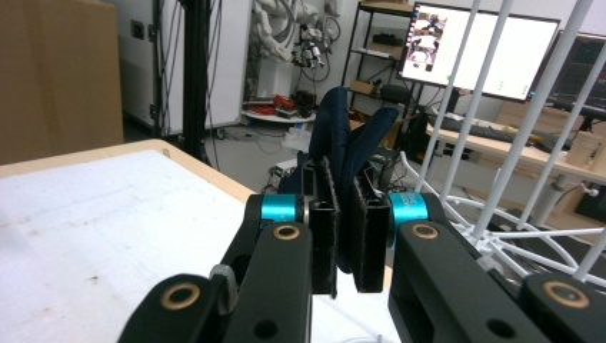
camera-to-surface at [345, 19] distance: 3.20 meters
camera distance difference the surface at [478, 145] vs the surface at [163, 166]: 0.62 meters
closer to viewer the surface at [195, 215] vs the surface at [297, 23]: the surface at [195, 215]
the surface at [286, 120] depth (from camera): 2.87 meters
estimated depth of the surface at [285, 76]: 3.08 meters
